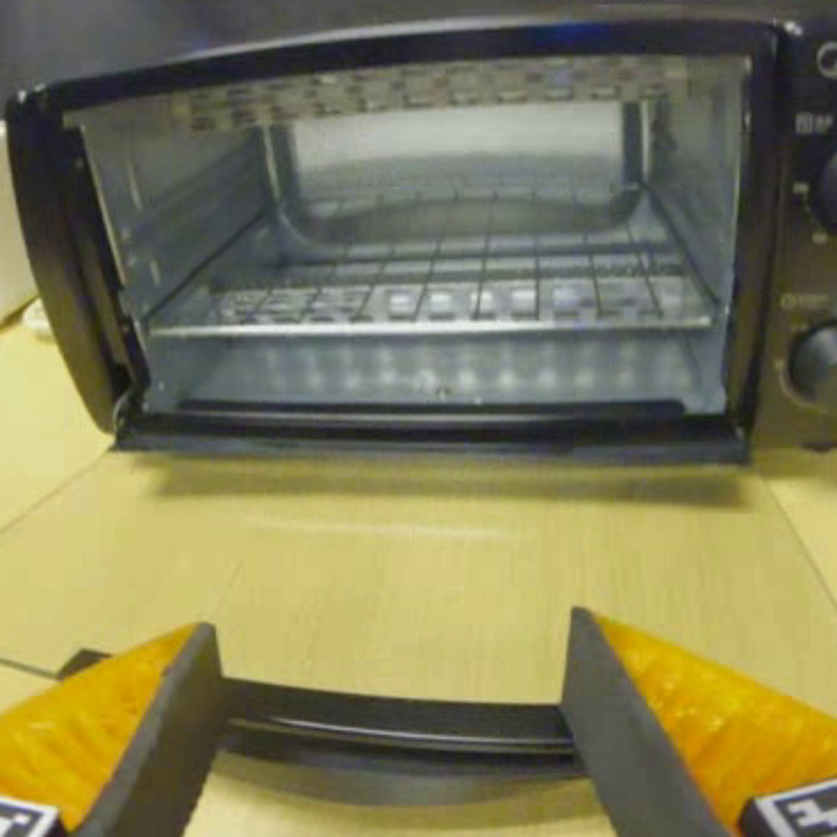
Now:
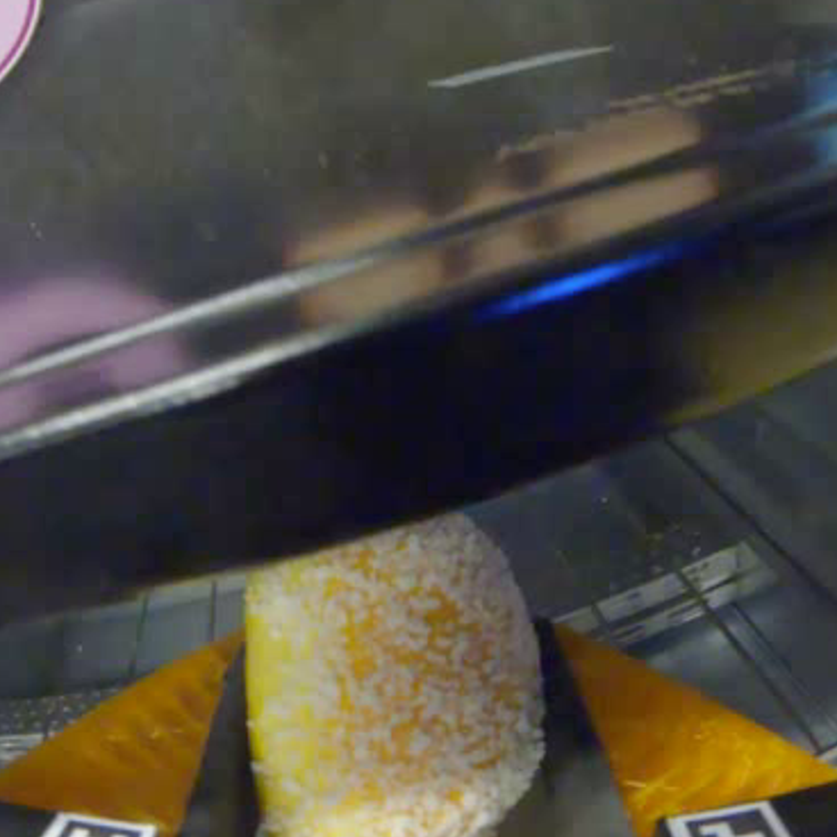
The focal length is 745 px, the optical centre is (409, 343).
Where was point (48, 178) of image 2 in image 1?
[330, 18]
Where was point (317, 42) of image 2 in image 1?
out of view
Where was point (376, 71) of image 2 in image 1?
out of view
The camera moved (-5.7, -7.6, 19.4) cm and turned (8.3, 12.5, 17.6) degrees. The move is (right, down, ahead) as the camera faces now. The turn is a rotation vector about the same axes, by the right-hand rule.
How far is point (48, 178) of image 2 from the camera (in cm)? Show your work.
Same point in image 1: (330, 18)
Lens distortion: too large to triangulate
Estimated depth: about 50.2 cm
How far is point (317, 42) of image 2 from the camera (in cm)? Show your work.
Same point in image 1: out of view, so can't triangulate
Estimated depth: about 48.6 cm
